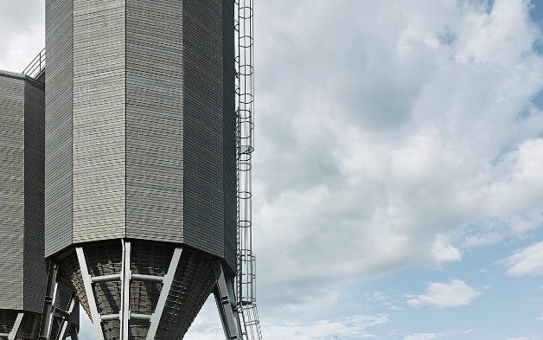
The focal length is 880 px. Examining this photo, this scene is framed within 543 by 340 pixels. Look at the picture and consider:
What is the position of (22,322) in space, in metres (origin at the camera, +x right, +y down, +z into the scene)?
(-14.27, 8.74, 50.04)

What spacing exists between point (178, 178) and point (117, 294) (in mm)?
5485

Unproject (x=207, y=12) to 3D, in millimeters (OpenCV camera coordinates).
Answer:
(-2940, -7185, 39899)

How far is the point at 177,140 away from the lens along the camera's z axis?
37.1m

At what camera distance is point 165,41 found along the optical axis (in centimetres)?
3767

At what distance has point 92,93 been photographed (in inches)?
1471

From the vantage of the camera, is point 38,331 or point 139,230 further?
point 38,331

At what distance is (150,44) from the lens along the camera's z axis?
3740cm

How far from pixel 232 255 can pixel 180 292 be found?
422cm

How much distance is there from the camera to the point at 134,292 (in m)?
36.5

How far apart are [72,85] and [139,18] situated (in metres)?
4.18

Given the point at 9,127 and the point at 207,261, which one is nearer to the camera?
the point at 207,261

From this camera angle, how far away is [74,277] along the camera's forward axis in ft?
126

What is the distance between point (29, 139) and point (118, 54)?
16.7 m

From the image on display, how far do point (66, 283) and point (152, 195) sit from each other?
7222mm

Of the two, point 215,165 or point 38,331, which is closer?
point 215,165

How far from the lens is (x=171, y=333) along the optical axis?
37.6 meters

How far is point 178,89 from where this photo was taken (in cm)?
3754

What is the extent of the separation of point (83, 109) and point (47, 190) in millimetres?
4595

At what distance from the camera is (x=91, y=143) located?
37032mm

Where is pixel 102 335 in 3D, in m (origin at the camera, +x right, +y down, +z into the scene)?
(-6.88, 6.72, 35.63)
